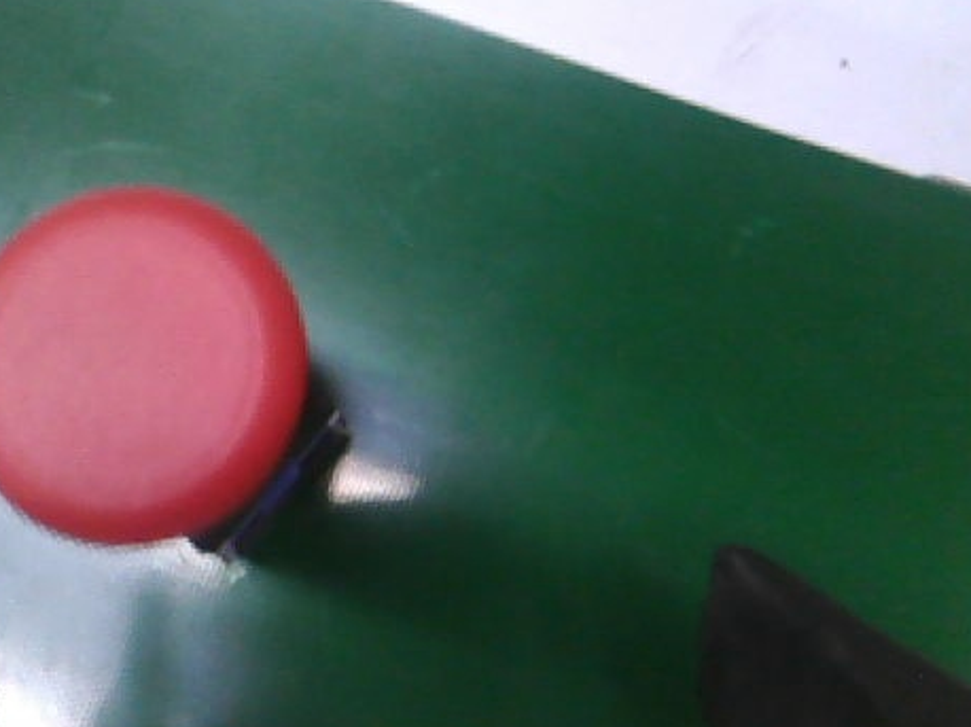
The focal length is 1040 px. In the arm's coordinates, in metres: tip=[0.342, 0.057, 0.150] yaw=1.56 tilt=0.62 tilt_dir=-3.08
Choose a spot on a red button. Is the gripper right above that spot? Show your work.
Red button: at (130, 369)
Where the gripper would land: (374, 637)
Offset right in the picture ≈ -0.016 m
Offset up in the picture ≈ 0.022 m
Picture right, in the arm's axes = (cos(yaw), sin(yaw)) = (cos(1.56), sin(1.56)) = (0.011, 1.000)
Picture up, in the arm's axes = (-sin(yaw), cos(yaw)) = (-1.000, 0.011)
Move = offset right × picture right + offset up × picture up = -0.016 × (0.011, 1.000) + 0.022 × (-1.000, 0.011) = (-0.022, -0.016) m
Goal = tip + move = (0.342, 0.057) + (-0.022, -0.016) = (0.320, 0.041) m
Distance to move = √((-0.022)² + (-0.016)²) = 0.027 m
Lined up (within 0.02 m)? 0.027 ≥ 0.02, so no
